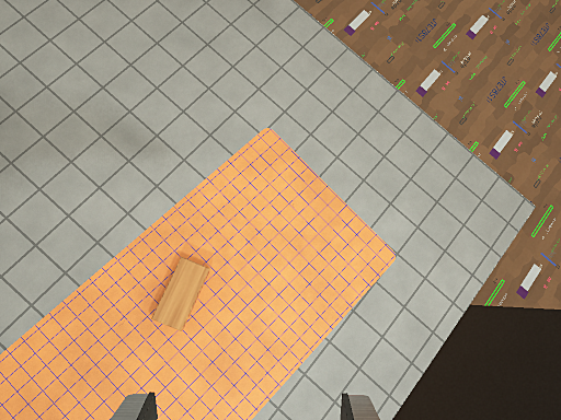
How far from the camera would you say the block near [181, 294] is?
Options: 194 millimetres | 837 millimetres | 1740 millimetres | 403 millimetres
403 millimetres
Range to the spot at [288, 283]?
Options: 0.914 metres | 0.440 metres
0.440 metres
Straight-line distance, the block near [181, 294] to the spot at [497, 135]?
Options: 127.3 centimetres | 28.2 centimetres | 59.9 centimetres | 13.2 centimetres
127.3 centimetres
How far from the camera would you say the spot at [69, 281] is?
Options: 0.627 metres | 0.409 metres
0.409 metres
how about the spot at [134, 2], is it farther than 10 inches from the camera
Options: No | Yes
Yes
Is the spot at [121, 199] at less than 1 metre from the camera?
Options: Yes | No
Yes
